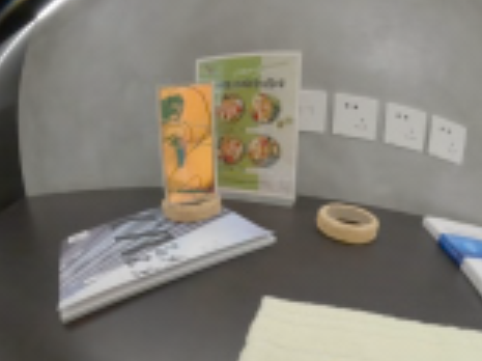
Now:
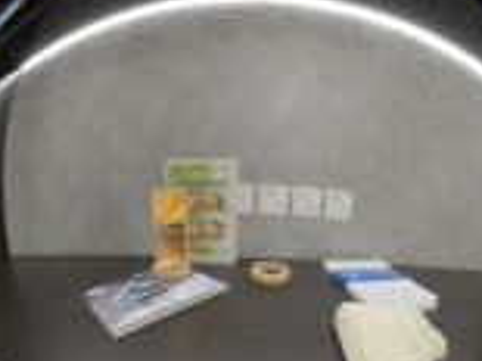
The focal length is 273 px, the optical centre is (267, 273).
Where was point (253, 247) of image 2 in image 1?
[322, 182]
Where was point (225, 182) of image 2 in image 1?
[282, 81]
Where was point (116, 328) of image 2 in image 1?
[69, 302]
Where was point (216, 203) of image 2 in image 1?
[267, 112]
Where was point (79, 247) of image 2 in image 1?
[92, 180]
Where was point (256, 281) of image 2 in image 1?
[324, 233]
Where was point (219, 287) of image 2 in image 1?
[258, 239]
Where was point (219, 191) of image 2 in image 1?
[272, 94]
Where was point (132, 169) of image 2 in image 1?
[154, 77]
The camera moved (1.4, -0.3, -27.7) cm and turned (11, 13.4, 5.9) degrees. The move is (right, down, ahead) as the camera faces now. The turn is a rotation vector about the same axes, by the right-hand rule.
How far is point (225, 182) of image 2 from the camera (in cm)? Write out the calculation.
In image 1: (282, 81)
Lens distortion: too large to triangulate
Estimated depth ≈ 72.5 cm
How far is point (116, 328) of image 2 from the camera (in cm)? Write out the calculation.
In image 1: (69, 302)
Lens distortion: too large to triangulate
Estimated depth ≈ 45.2 cm
